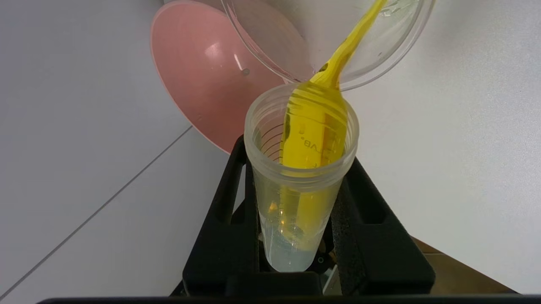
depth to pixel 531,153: 7.5in
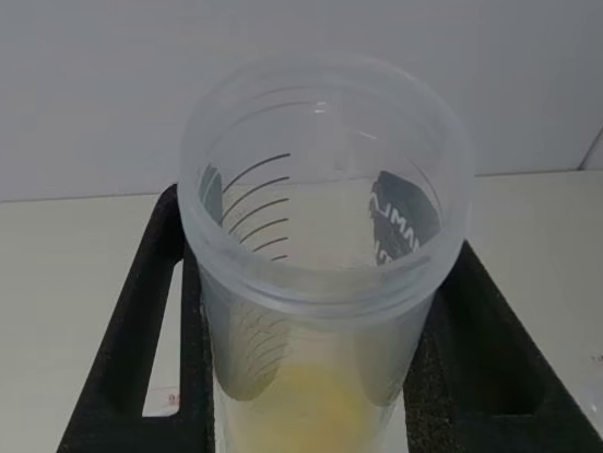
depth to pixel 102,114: 15.1in
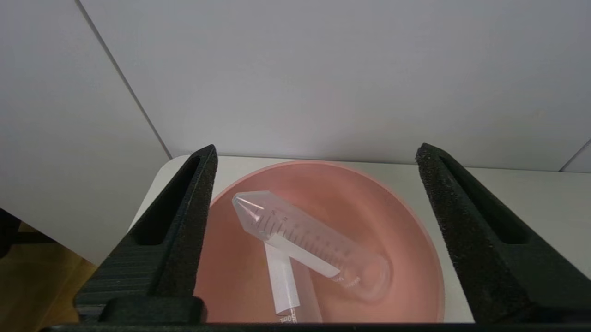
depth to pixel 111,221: 20.3in
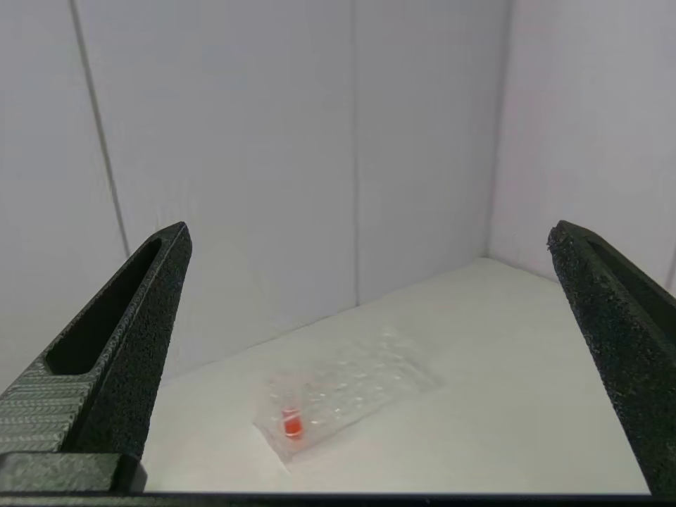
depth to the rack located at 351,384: 27.6in
